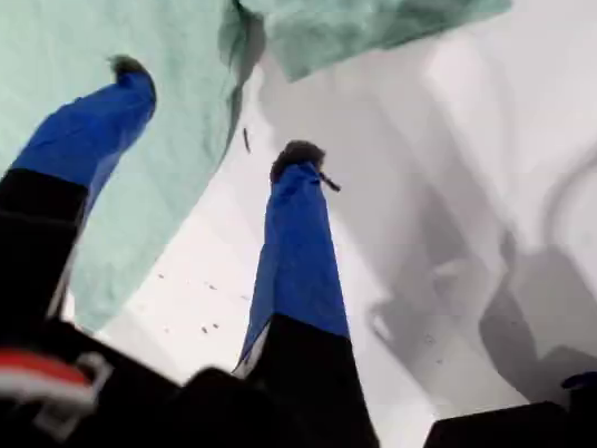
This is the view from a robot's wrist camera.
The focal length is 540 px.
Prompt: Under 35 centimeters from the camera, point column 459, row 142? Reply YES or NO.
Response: YES

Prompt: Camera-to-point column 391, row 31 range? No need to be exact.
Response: 21 centimeters

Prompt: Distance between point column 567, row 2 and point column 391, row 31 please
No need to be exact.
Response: 6 centimeters

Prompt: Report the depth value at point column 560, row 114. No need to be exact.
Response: 19 centimeters

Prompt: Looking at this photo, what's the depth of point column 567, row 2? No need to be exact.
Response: 18 centimeters

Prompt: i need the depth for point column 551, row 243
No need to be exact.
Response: 21 centimeters

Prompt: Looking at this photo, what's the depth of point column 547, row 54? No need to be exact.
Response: 19 centimeters

